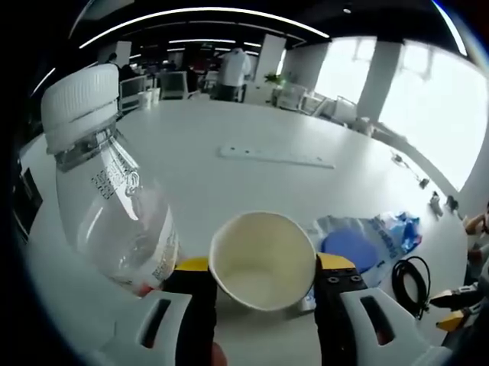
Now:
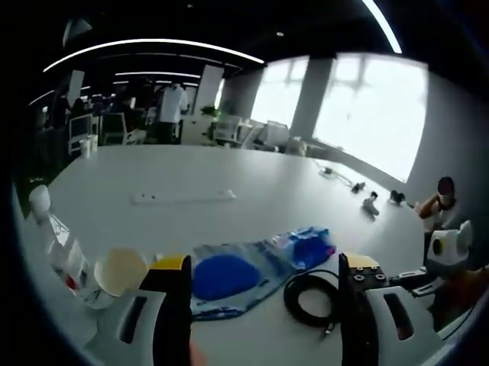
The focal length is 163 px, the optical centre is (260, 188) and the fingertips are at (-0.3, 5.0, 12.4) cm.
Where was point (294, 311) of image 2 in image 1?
[398, 294]
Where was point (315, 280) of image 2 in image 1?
[410, 266]
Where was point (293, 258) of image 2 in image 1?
[402, 241]
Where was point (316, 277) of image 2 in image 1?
[411, 263]
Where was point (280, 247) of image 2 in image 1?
[387, 228]
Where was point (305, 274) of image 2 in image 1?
[404, 259]
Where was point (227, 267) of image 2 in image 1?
[352, 243]
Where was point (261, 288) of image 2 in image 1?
[379, 269]
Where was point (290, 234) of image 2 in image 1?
[391, 216]
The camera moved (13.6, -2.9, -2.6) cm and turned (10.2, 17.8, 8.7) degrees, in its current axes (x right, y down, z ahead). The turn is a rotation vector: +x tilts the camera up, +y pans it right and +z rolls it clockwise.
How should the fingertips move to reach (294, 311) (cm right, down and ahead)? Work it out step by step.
Match in image 1: (398, 294)
Lens distortion: too large to triangulate
Estimated depth: about 19.2 cm
Right of the camera: about 5.2 cm
Down from the camera: about 18.8 cm
Offset = (right, down, depth) - fingertips = (5.2, 18.8, 19.2) - (-0.3, 5.0, 12.4) = (5.5, 13.8, 6.8) cm
Between the fingers? no
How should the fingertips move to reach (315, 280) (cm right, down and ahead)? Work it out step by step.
Match in image 1: (410, 266)
Lens distortion: too large to triangulate
Estimated depth: about 25.7 cm
Right of the camera: about 10.4 cm
Down from the camera: about 17.2 cm
Offset = (right, down, depth) - fingertips = (10.4, 17.2, 25.7) - (-0.3, 5.0, 12.4) = (10.7, 12.2, 13.3) cm
Between the fingers? no
